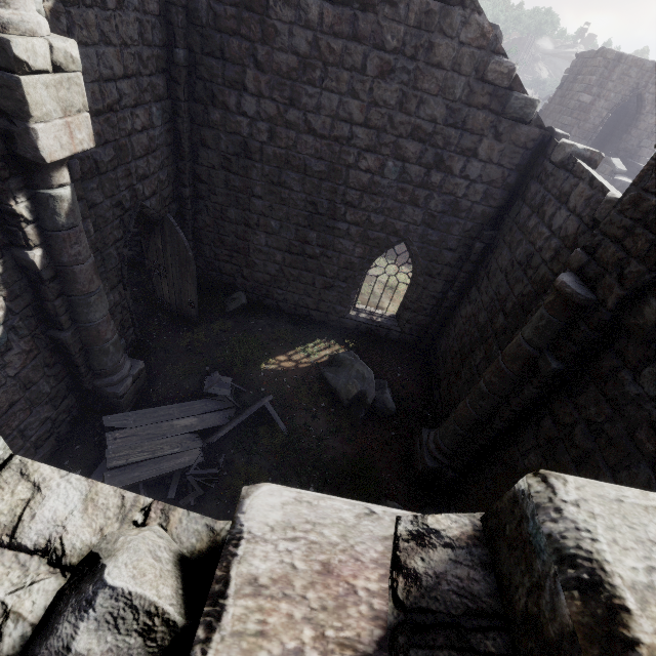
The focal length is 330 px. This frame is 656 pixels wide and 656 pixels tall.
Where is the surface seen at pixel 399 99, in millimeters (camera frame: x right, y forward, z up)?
(1620, 7457, 5185)

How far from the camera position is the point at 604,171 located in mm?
17484

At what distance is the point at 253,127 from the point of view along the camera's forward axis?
814 cm

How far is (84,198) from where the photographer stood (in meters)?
5.59

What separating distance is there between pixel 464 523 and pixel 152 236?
9.55 m

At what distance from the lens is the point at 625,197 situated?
182 inches

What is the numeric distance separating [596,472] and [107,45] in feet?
33.1

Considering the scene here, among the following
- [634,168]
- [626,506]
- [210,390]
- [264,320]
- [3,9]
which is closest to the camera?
[626,506]

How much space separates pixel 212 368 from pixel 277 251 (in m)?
4.02

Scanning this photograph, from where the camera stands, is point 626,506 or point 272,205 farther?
point 272,205

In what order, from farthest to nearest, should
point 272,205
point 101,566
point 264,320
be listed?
point 264,320
point 272,205
point 101,566

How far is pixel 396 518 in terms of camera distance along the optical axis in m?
1.49

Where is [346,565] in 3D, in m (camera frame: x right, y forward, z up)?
(0.08, 1.32, -0.95)

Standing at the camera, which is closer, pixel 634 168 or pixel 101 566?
pixel 101 566

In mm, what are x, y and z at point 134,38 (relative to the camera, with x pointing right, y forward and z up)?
(-3636, 6172, 5449)

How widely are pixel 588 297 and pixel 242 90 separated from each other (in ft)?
27.1

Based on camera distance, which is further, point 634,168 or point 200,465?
point 634,168

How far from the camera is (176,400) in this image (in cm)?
835

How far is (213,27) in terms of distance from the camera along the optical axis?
7.07 meters

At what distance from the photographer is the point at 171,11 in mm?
6793

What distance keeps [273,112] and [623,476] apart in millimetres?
9411

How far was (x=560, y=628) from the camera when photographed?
3.03ft

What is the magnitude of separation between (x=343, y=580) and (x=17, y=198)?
6.00 meters
